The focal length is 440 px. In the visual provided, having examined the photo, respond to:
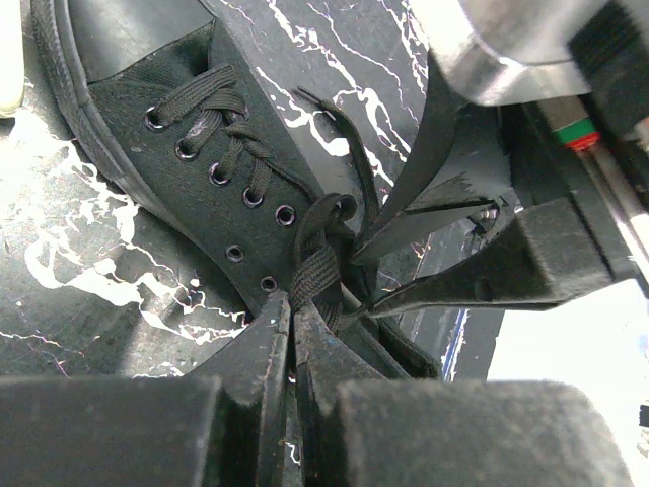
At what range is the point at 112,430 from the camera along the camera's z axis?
3.0cm

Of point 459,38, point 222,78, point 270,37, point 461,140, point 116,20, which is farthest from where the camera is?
point 270,37

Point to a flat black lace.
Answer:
[318,266]

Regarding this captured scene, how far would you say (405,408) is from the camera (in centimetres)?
3.2

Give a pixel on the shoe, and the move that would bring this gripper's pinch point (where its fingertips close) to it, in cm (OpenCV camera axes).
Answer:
(181, 152), offset (-4.6, -5.5, 2.3)

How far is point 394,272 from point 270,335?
22.0 centimetres

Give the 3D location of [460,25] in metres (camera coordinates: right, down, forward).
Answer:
(0.020, -0.032, 0.066)

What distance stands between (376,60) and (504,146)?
0.629ft

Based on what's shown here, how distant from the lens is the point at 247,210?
184mm

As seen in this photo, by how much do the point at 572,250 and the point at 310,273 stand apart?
9.6cm

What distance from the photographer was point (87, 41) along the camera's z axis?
0.152 meters

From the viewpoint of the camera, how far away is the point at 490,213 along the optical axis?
15.22 inches

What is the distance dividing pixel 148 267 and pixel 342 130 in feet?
0.501

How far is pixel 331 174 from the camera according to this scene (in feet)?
0.915

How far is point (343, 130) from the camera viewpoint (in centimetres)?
28.8

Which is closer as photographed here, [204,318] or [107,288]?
[107,288]

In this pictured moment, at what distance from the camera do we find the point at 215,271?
224 mm

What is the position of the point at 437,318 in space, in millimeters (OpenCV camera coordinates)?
(86, 57, 341)

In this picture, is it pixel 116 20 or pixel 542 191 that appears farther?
pixel 116 20
